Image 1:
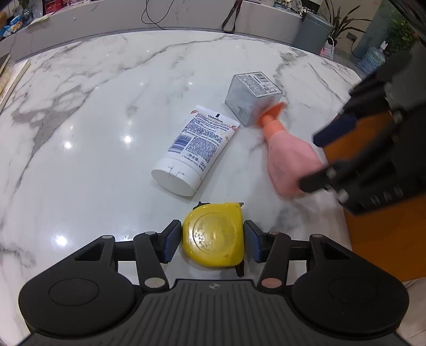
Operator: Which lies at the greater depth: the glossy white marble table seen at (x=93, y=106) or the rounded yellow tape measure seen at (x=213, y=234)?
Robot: glossy white marble table
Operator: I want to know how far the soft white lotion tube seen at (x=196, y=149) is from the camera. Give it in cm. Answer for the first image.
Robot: 17
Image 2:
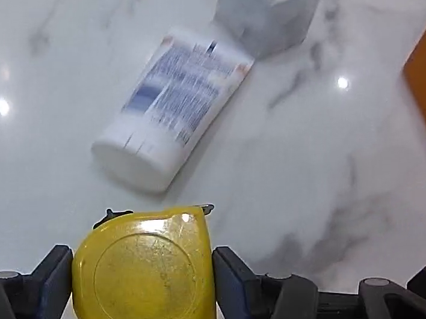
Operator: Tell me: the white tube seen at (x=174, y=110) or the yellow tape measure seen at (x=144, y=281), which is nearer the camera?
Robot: yellow tape measure
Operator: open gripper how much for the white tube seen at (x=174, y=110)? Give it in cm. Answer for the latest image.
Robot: 4
